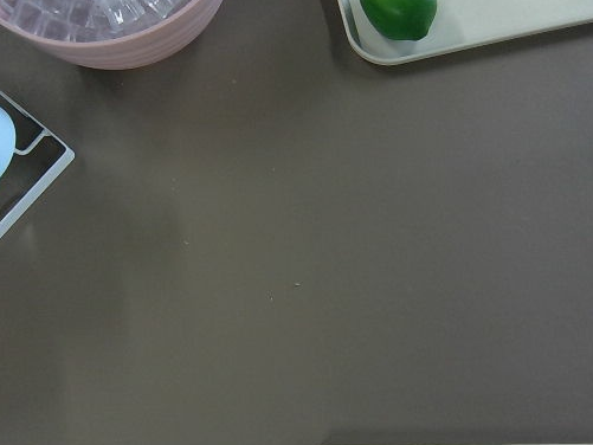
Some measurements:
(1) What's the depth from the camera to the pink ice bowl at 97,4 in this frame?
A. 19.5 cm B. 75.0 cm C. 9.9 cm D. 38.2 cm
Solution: D
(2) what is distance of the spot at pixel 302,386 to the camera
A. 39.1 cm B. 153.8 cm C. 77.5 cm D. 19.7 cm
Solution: A
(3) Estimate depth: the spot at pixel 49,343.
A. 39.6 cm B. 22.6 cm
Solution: A
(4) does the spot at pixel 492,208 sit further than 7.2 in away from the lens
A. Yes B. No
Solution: A
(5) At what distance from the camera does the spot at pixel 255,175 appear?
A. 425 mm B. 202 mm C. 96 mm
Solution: A
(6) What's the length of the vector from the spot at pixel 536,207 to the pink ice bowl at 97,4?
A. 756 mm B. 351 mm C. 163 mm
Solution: B
